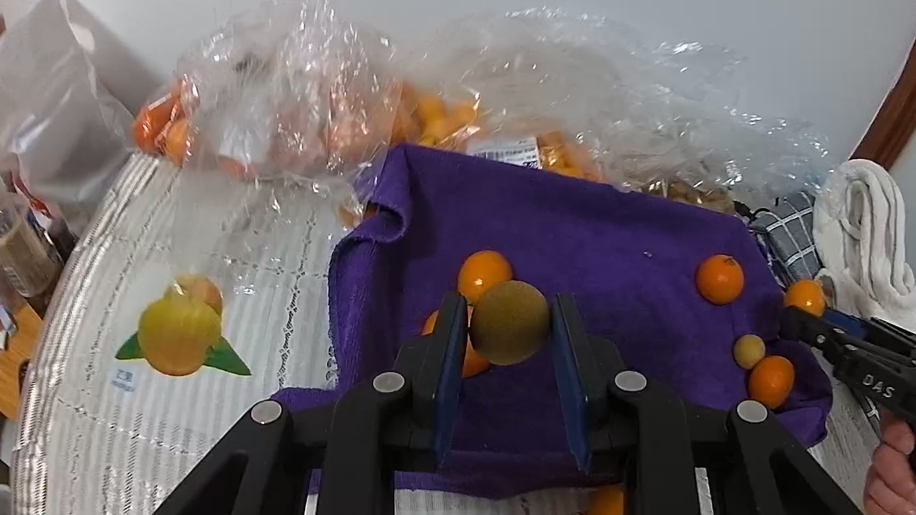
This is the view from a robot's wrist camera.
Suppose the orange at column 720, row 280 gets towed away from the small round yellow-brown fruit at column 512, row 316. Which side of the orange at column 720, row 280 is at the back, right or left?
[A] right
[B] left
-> B
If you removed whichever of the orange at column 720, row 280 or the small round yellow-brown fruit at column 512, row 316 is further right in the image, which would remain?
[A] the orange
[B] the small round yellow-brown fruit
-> B
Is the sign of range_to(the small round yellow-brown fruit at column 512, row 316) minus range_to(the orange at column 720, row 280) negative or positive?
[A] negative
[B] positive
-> A
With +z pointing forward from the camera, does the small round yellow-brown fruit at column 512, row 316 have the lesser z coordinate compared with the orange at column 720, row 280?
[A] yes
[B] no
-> A
